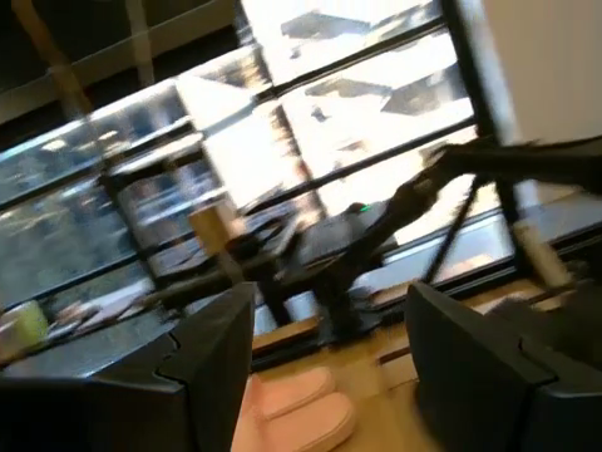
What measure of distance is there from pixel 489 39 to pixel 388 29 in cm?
75.4

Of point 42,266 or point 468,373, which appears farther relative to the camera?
point 42,266

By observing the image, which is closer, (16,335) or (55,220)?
(16,335)

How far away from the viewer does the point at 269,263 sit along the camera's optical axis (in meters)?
1.158

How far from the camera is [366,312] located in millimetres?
860

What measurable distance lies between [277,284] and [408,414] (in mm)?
655

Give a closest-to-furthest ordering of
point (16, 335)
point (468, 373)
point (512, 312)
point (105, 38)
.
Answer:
point (468, 373)
point (512, 312)
point (16, 335)
point (105, 38)

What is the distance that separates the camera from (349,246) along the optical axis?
0.755 metres

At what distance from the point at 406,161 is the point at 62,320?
270.8 cm

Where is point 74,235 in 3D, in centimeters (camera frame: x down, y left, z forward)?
(7.7, 186.2, 328.7)

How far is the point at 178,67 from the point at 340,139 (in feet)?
4.458

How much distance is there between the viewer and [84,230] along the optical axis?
3284mm

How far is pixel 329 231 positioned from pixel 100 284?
2610 mm

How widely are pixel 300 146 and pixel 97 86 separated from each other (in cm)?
162.1

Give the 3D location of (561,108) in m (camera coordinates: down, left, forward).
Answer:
(-0.889, -1.973, 3.078)

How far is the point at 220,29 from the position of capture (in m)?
3.029

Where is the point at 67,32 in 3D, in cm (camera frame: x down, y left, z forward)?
(-144.1, 174.0, 297.4)

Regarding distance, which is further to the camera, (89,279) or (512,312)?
(89,279)

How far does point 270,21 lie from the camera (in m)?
3.063

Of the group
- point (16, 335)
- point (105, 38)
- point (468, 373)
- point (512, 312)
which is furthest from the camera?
point (105, 38)

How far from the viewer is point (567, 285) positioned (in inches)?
27.43

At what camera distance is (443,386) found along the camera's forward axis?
3.30 inches

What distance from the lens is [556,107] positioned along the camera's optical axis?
3082 millimetres
